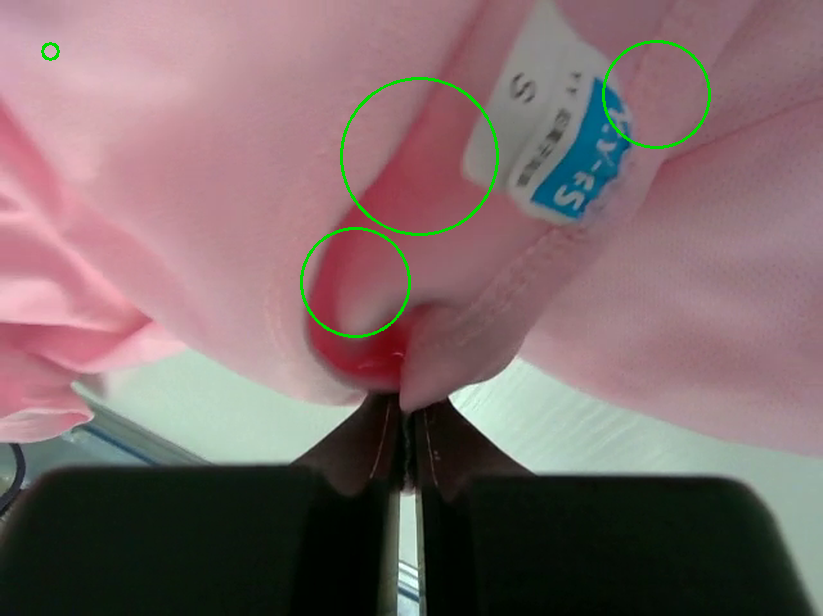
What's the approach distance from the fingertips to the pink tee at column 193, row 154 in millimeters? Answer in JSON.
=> {"answer_mm": 29}
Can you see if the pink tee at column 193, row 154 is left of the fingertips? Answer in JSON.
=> {"answer": true}
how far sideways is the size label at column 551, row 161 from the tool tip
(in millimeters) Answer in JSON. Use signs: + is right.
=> {"right_mm": 26}
